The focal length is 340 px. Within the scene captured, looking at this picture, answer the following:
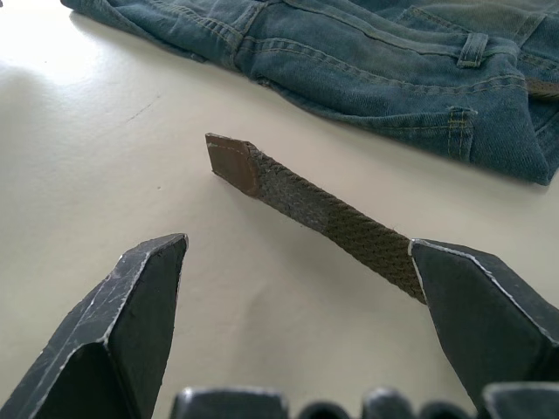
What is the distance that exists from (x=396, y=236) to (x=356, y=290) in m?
0.032

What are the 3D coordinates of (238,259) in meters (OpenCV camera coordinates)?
(-0.020, 0.023, 0.150)

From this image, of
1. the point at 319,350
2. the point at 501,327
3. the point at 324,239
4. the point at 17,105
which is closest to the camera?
the point at 501,327

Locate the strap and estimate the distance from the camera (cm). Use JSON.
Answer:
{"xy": [331, 214], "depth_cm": 13.3}

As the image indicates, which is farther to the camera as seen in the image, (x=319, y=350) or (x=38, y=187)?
(x=38, y=187)

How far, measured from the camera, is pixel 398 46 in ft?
0.803

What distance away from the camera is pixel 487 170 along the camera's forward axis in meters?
0.183

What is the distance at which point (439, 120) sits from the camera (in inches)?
7.44

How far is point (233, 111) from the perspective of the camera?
0.733ft

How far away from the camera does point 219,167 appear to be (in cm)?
17.8

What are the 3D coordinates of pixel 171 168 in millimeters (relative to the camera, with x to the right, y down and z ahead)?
(-62, -23, 191)

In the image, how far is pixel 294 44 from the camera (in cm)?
24.6

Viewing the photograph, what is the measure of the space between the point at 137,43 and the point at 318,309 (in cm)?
28.1

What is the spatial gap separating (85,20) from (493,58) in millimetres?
363

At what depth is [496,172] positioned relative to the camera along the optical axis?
18.2cm

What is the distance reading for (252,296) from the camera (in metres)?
0.139

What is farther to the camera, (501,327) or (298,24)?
(298,24)

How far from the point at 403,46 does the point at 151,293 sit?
249 millimetres
